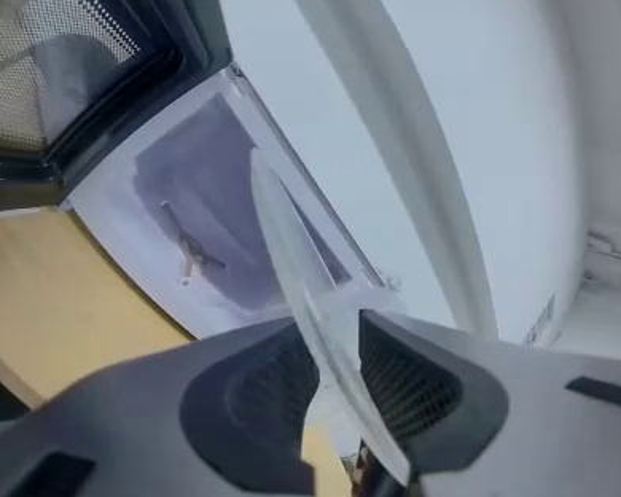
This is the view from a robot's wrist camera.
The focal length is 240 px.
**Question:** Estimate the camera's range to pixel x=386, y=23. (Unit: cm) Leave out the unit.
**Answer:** 47.0

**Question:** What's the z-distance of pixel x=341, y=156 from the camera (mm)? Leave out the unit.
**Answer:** 726

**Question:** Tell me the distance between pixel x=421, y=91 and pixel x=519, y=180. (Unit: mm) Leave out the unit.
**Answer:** 689

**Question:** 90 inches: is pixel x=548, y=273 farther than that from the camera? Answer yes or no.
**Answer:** no

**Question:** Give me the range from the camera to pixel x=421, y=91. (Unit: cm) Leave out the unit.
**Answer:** 56.9

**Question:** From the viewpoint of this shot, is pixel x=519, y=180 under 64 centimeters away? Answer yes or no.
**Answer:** no

